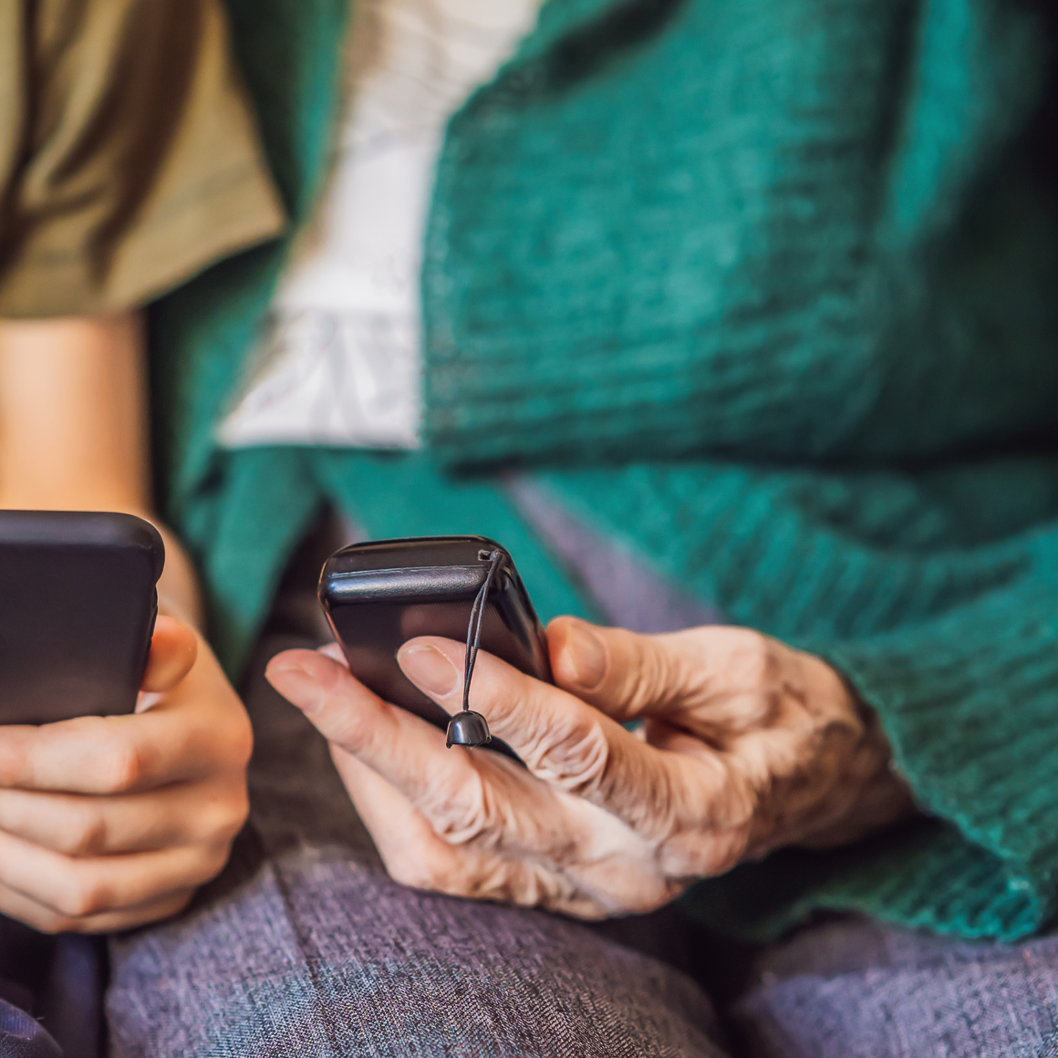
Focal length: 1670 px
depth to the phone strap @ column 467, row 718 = 371 mm
